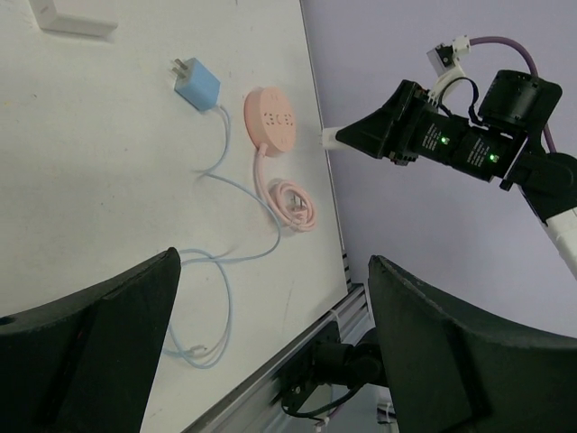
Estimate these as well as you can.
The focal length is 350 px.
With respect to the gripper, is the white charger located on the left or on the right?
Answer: left
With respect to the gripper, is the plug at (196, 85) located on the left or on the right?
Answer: left
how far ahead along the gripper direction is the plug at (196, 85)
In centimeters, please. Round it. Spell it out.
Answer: twenty-eight centimetres
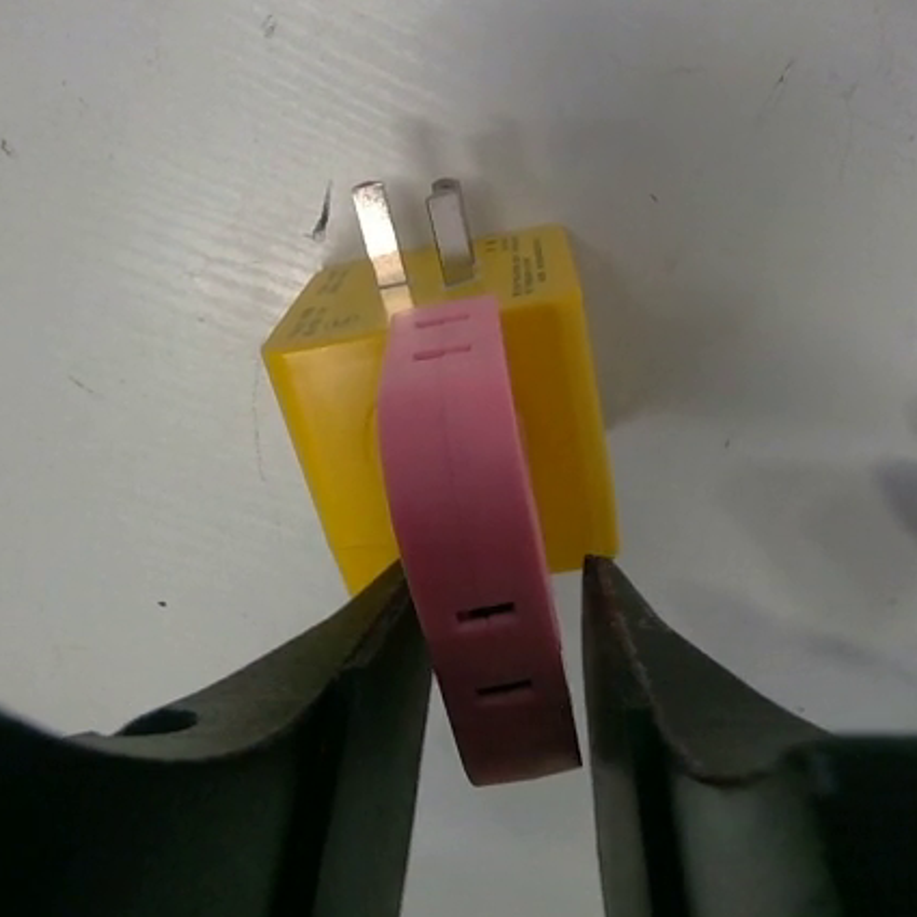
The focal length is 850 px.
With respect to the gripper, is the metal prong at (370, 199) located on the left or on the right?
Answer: left
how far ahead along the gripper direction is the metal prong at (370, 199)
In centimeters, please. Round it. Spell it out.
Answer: eight centimetres
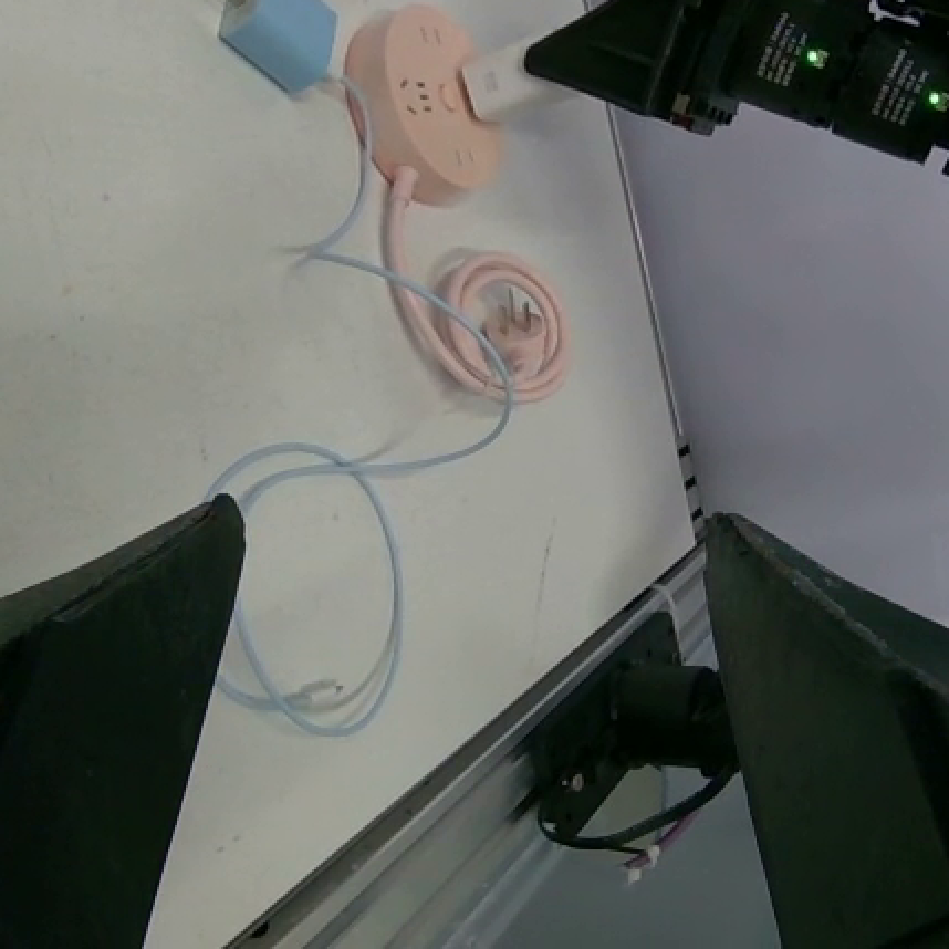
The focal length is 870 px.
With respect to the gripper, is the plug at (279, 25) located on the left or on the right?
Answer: left
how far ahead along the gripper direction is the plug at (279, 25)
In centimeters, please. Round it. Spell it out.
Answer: twenty-nine centimetres
